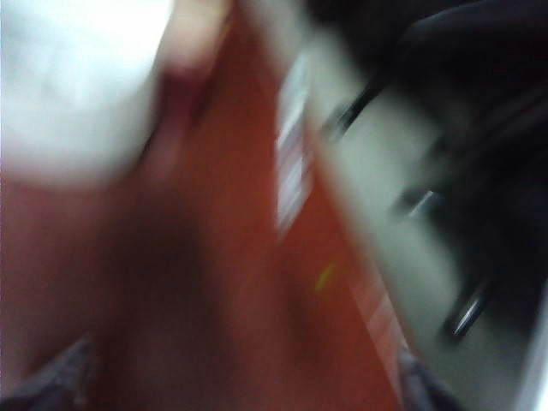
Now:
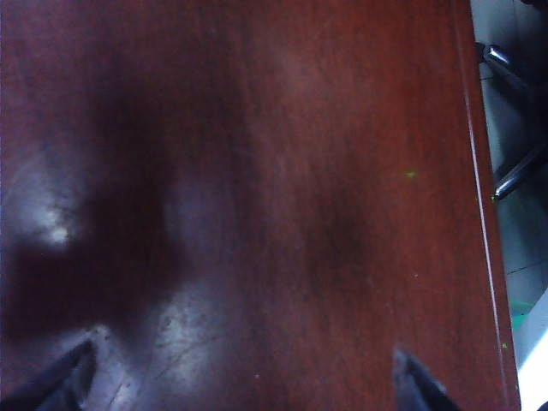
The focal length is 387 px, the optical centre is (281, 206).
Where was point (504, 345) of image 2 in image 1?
out of view
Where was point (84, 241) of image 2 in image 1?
out of view
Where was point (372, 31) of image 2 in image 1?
[290, 271]
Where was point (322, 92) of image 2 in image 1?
[257, 325]
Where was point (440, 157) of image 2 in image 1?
[362, 359]
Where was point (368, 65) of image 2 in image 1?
[290, 297]
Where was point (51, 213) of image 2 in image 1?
out of view
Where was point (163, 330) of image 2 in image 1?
out of view
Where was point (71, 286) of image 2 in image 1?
out of view
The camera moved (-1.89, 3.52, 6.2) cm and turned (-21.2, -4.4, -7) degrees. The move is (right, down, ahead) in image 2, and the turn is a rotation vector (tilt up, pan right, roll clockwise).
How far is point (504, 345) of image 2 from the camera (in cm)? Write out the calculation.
Same point in image 1: out of view, so can't triangulate
Estimated depth ≈ 23.0 cm
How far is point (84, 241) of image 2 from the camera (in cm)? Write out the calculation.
Same point in image 1: out of view, so can't triangulate
Estimated depth ≈ 15.7 cm
